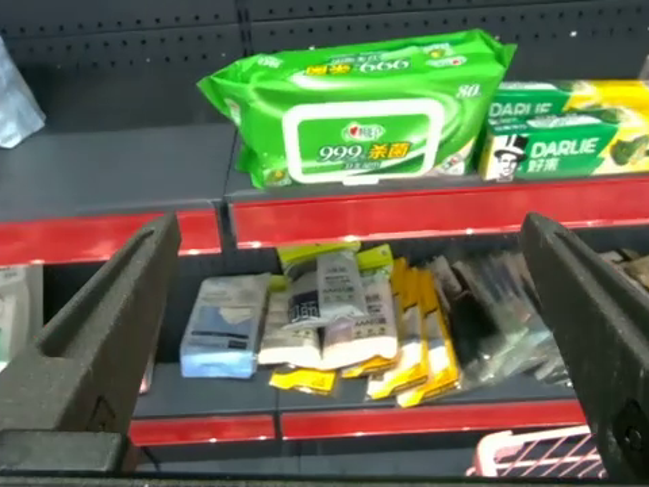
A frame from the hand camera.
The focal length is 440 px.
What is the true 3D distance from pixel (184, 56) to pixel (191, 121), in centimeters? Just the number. 14.7
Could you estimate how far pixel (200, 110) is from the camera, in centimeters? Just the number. 50.5
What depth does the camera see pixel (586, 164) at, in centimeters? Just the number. 36.8
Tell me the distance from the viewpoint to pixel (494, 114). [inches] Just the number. 14.8
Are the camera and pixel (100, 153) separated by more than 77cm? no
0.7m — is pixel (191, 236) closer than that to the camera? yes
